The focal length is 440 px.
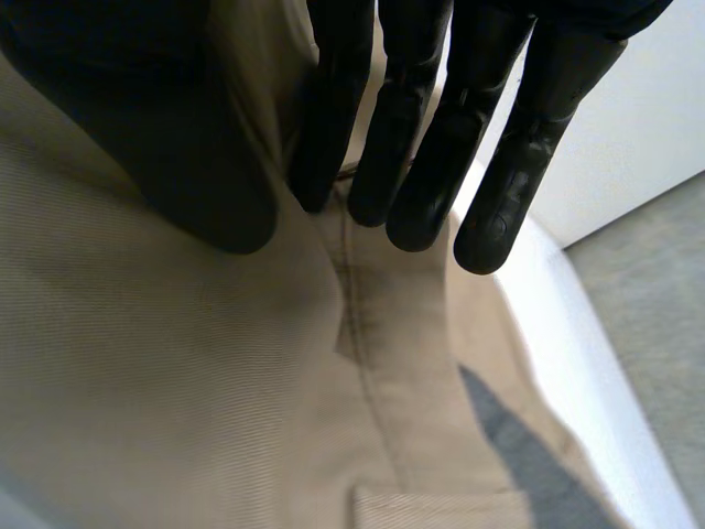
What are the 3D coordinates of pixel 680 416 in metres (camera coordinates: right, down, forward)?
(0.410, 0.192, 0.531)

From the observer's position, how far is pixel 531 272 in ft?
1.902

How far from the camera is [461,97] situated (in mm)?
119

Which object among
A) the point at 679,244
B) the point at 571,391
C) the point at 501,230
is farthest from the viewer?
the point at 679,244

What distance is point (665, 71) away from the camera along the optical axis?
55.6cm

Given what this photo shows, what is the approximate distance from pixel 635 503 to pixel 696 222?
0.448 meters

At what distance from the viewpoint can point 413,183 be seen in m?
0.121

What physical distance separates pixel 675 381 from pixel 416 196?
24.29 inches

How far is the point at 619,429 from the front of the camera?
0.487m

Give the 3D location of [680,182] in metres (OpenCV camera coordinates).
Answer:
(0.527, -0.125, 0.682)

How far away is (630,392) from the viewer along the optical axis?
574 mm

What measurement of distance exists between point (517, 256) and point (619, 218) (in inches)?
11.68

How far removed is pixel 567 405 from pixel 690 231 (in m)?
0.403

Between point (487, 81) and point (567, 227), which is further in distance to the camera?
point (567, 227)

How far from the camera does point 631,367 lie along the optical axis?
0.602 meters

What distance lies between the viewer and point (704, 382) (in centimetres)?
53.1

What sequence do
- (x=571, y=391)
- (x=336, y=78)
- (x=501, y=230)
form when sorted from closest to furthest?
(x=501, y=230) < (x=336, y=78) < (x=571, y=391)

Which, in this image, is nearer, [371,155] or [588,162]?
[371,155]

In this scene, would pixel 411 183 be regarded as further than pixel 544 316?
No

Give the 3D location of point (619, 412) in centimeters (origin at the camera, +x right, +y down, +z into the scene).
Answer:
(32.4, 18.2, 51.4)

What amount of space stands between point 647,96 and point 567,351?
0.366m

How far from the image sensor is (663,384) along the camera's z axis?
0.562m

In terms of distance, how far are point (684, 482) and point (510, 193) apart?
583mm
